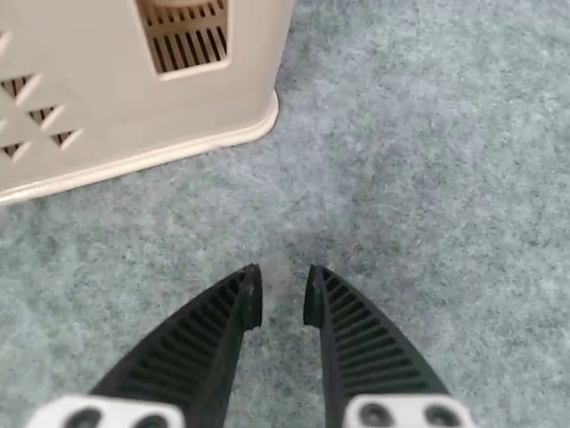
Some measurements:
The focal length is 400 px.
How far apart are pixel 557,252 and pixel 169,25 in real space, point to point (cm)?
19.0 cm
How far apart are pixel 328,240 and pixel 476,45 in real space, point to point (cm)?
13.4 cm
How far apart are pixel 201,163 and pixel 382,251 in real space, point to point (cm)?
8.5 cm
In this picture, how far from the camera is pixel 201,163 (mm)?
170 mm
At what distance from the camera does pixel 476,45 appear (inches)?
8.3 in
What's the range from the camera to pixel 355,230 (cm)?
17.2 cm
